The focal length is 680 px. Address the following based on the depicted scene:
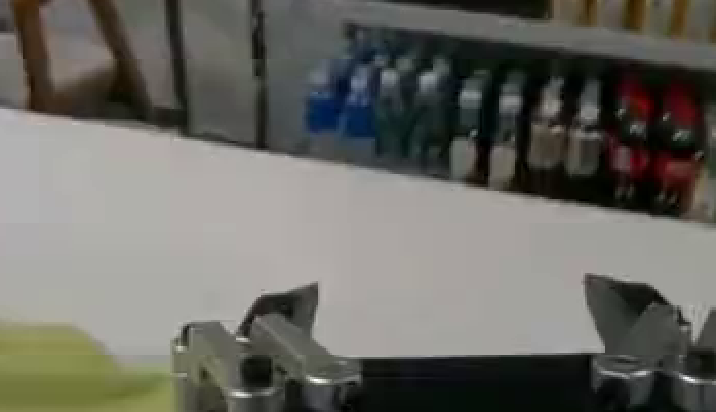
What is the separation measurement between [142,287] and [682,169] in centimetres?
100.5

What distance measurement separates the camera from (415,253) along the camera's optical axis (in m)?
0.405

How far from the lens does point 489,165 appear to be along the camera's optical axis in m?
1.264

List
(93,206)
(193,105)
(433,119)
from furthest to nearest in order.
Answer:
(193,105) > (433,119) > (93,206)

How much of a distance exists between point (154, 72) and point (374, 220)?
188.7 cm

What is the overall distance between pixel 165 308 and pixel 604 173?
1.001 meters

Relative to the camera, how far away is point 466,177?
4.143 ft

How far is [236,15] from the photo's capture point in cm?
196.9

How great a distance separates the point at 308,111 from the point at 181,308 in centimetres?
99.4

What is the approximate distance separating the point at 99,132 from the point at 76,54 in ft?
3.901

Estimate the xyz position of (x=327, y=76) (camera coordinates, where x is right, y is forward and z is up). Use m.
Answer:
(-0.057, 1.320, 0.251)

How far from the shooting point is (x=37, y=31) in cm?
136.2

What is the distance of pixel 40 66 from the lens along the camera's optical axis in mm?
1375

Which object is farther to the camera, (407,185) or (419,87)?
(419,87)

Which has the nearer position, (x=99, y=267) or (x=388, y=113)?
(x=99, y=267)

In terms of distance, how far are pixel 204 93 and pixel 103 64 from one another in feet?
1.885

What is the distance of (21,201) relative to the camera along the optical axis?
461mm

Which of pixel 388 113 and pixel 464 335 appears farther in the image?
pixel 388 113

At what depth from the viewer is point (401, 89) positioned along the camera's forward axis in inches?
49.13

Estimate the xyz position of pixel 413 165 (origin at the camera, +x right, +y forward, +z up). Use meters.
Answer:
(0.108, 1.300, 0.079)

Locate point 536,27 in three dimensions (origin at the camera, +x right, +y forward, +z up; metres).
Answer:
(0.296, 1.085, 0.296)

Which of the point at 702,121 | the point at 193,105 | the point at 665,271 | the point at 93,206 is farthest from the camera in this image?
the point at 193,105

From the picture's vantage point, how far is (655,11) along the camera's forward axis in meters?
1.030
